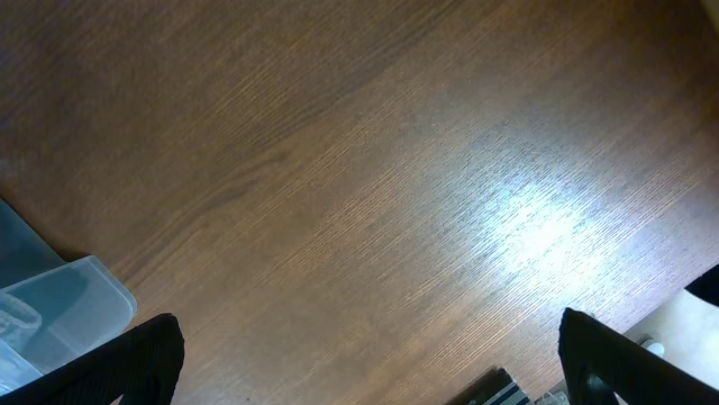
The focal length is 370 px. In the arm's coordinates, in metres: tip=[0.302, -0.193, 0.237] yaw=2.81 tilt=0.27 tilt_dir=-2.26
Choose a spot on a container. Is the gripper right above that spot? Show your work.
Container: pixel (56, 304)
Going straight down, the gripper lands at: (332, 190)
Gap right in the image ≈ -0.224 m
Gap up in the image ≈ -0.083 m
Image right, in the arm's axes = (cos(yaw), sin(yaw)) = (cos(2.81), sin(2.81)) = (-0.946, 0.326)
Image up, in the arm's axes = (-sin(yaw), cos(yaw)) = (-0.326, -0.946)
Move = gap right · image right + gap up · image up = -0.224 · (-0.946, 0.326) + (-0.083) · (-0.326, -0.946) = (0.239, 0.005) m
Goal = tip + move = (0.302, -0.193) + (0.239, 0.005) = (0.541, -0.188) m
Distance to move = √(0.239² + 0.005²) = 0.239 m
Lined up (within 0.02 m)? 0.239 ≥ 0.02, so no
